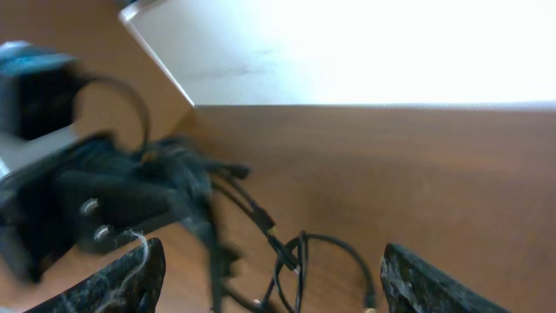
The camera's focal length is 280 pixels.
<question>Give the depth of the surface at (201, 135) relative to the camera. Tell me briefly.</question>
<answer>About 93.9 cm from the camera.</answer>
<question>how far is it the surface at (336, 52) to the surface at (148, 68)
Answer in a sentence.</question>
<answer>My estimate is 71.3 cm.</answer>
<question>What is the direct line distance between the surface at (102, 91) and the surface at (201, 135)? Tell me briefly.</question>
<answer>33.6 cm</answer>
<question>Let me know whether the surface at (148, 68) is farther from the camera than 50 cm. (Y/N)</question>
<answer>Y</answer>
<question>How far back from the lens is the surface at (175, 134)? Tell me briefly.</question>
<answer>Estimated at 103.3 cm.</answer>
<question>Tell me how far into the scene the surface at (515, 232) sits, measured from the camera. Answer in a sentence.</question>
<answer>That's 35.7 cm.</answer>
